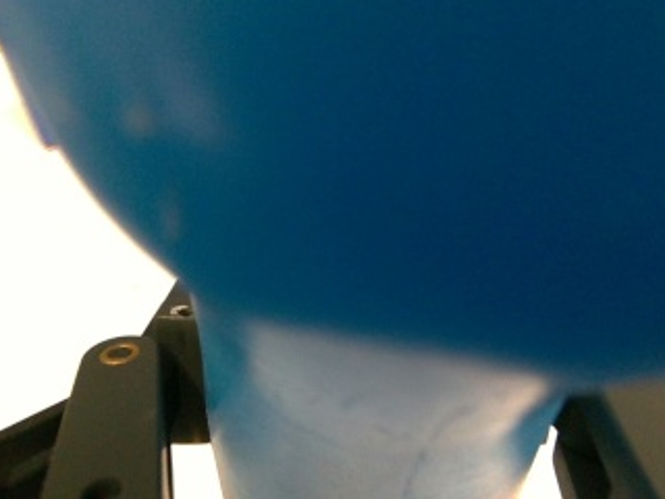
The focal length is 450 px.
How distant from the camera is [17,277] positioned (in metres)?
0.283

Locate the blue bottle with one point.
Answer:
[400, 156]

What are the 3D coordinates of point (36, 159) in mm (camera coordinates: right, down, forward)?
(-257, -79, 372)

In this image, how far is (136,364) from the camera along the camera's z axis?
71 millimetres

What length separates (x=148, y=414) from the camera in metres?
0.061

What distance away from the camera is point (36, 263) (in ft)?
0.961

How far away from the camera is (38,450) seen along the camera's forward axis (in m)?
0.064

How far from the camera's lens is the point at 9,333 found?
254 millimetres

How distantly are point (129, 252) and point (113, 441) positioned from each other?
10.92 inches

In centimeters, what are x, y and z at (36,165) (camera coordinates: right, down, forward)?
(-25.3, -7.2, 36.6)

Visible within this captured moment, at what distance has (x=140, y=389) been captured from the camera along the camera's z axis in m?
0.065

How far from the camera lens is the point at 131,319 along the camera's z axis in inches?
10.64
